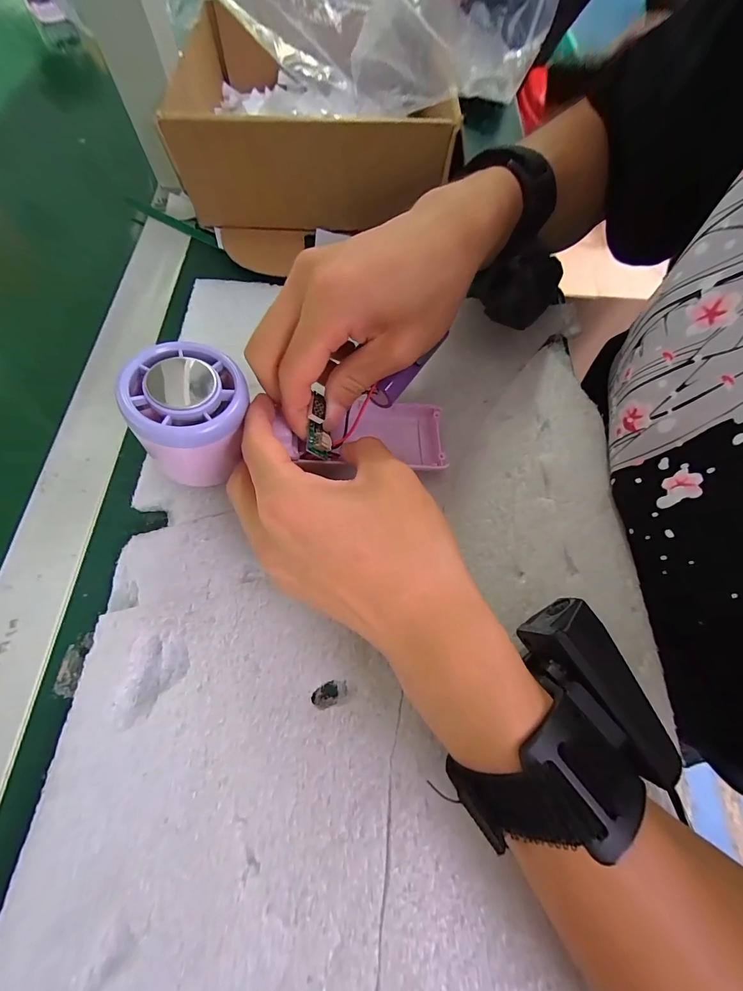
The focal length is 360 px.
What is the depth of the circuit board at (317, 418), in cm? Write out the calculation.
Edge pixels: (319, 390), (319, 459)
Physical span ≈ 3.6 cm
Span in the image = 459 − 390 = 69 px
Depth = focal length × physical span / span in the image = 360 × 3.6 / 69 = 18.8 cm
